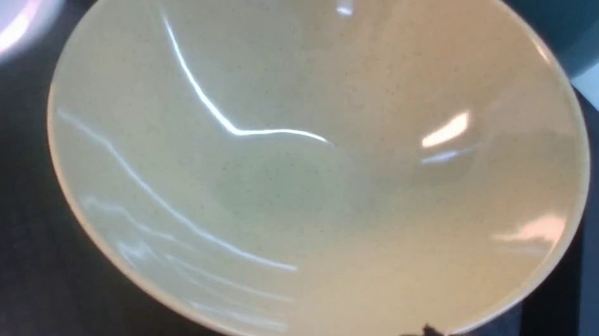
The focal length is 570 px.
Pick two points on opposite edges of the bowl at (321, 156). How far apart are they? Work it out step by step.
Actual size: about 20.3 cm
Edge pixels: (57, 173), (588, 173)
Apparent size = 588 - 57 = 531 px
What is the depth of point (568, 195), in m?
0.22
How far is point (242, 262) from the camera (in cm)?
27.6
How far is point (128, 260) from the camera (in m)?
0.21
